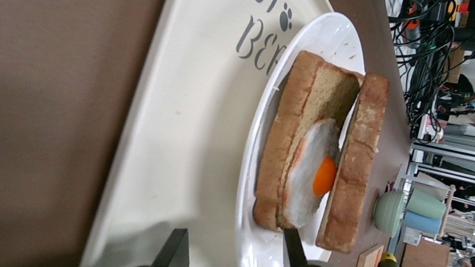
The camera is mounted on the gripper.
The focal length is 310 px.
**Question:** How far away is the bread at <338, 227> from the hand's fingertips?
**Answer:** Approximately 69 mm

**Question:** In the wrist cam, what up/down offset separates the end effector's pointing axis from the egg at <311, 175>?
**Answer:** Up by 19 mm

**Question:** What move in the plane perpendicular to the gripper's axis makes the tool tip face the plate at <331, 37> head-on?
**Answer:** Right by 71 mm and up by 126 mm

